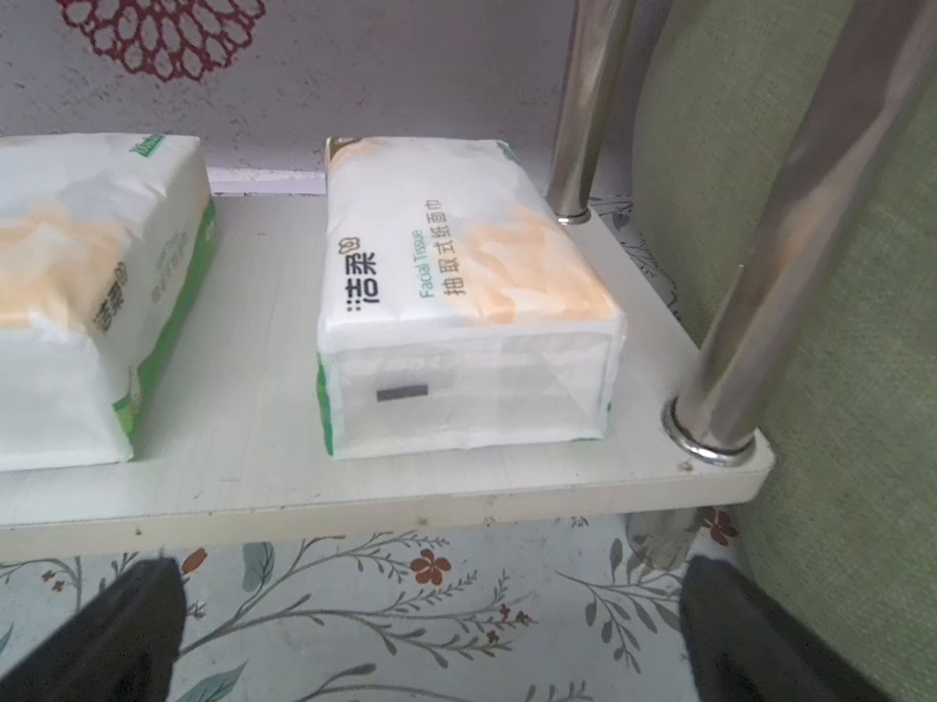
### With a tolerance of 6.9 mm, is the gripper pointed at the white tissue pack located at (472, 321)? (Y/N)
N

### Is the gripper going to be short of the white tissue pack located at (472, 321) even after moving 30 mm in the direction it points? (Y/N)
Y

